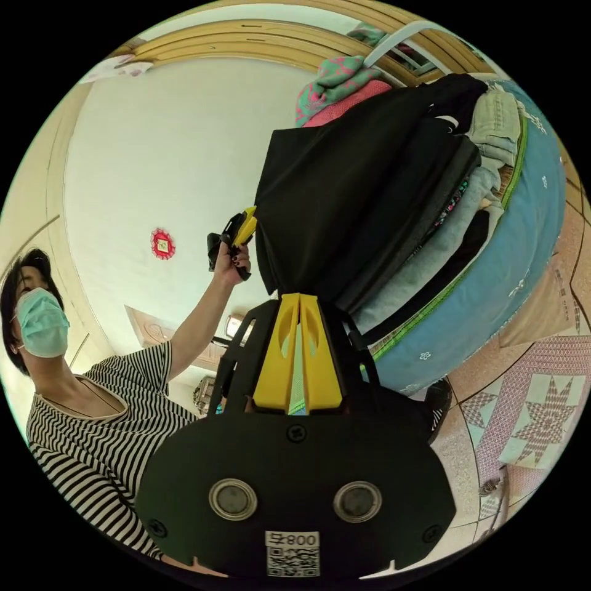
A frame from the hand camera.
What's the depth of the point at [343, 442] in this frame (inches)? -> The distance between the lens and the point at [343, 442] is 1.6 in.
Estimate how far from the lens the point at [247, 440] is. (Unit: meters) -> The point at [247, 440] lies at roughly 0.041 m from the camera.
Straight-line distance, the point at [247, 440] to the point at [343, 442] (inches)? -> As the crow flies, the point at [247, 440] to the point at [343, 442] is 1.2 in.
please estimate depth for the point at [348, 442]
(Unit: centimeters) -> Along the camera's viewing axis, the point at [348, 442] is 4.1 cm out.
